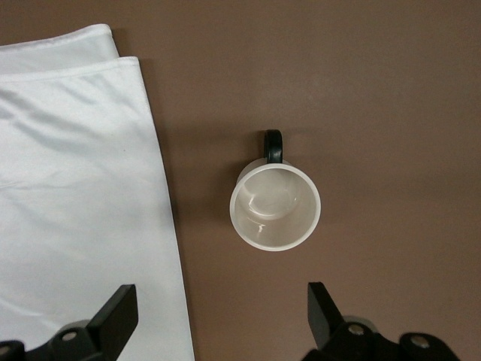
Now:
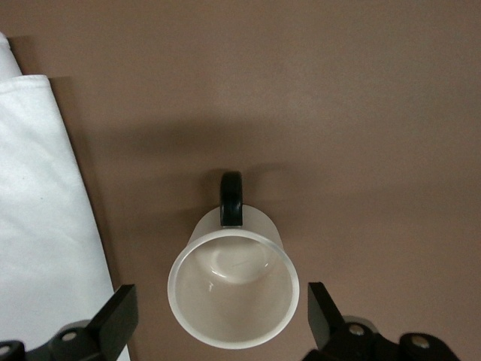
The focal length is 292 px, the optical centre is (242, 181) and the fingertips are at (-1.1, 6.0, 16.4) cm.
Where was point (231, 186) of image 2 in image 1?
[274, 137]
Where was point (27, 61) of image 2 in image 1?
[123, 46]
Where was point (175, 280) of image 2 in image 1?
[235, 201]
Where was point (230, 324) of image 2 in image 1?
[267, 238]
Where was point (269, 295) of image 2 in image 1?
[296, 221]
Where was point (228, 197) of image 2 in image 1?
[272, 144]
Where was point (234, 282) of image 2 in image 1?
[267, 218]
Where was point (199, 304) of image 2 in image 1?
[246, 226]
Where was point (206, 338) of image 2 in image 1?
[253, 243]
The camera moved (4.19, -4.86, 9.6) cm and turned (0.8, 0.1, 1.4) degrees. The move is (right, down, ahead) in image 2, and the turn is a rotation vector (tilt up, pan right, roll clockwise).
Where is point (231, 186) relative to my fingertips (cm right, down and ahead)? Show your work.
Same point in image 1: (274, 137)
Lens distortion: small
With the camera's turn undone = (274, 137) rotated by (-0.8, -0.1, -1.4) degrees = (272, 140)
Shift in y = 140 - 186 = -46 px
Pixels from centre = 140 - 181 = -41 px
Depth = (focal length * move down - pixels from centre * move ahead) / shift = (292 * (-4.86) - (-41) * 9.6) / (-46) = (-1419.12 - (-393.6)) / (-46) = -1025.52 / (-46) = 22.3 cm
Right of the camera = (x - centre x) * depth / focal length = (231 - 242) * 22.3 / 292 = -0.8 cm
Down from the camera = (y - centre y) * depth / focal length = (186 - 181) * 22.3 / 292 = 0.4 cm
From the fingertips = (right, down, depth) - fingertips = (-0.8, 0.4, 22.3) - (-1.1, 6.0, 16.4) = (0.3, -5.6, 5.9) cm
Between the fingers? no
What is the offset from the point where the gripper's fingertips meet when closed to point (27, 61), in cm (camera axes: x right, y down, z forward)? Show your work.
Same point in image 1: (123, 46)
Lens distortion: small
With the camera's turn undone = (123, 46) rotated by (-0.8, -0.1, -1.4) degrees = (120, 54)
Shift in x = 120 - 27 = 93 px
Pixels from centre = 120 - 242 = -122 px
Depth = (focal length * move right - pixels from centre * move ahead) / shift = (292 * 4.19 - (-122) * 9.6) / 93 = (1223.48 - (-1171.2)) / 93 = 2394.68 / 93 = 25.7 cm
Right of the camera: about -19.2 cm
Down from the camera: about -10.7 cm
From the fingertips = (right, down, depth) - fingertips = (-19.2, -10.7, 25.7) - (-1.1, 6.0, 16.4) = (-18.1, -16.7, 9.3) cm
Between the fingers? no
